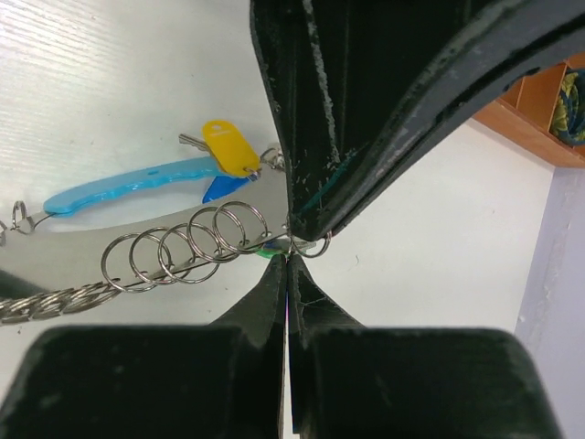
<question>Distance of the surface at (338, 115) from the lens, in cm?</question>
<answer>9.0</answer>
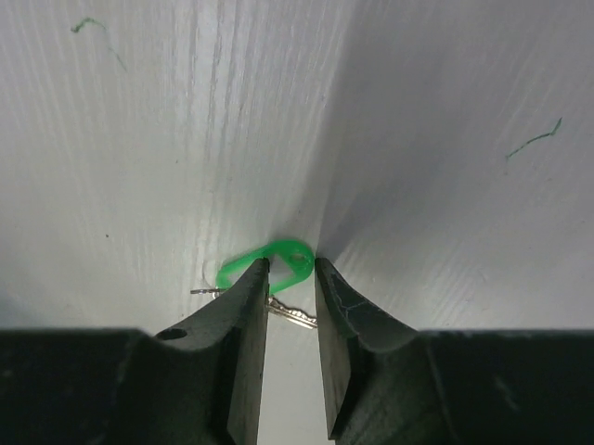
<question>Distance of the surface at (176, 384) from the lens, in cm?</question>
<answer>4.2</answer>
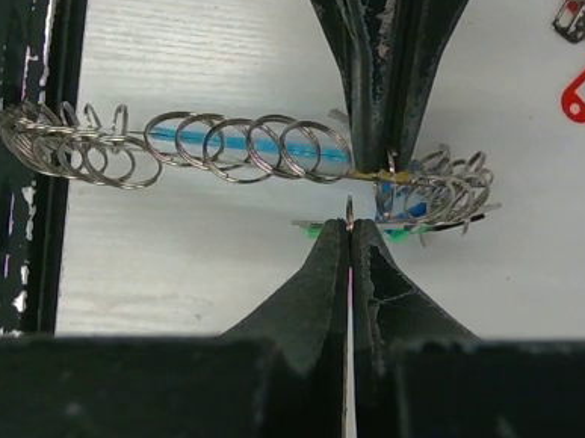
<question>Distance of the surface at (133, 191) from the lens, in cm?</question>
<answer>29.1</answer>
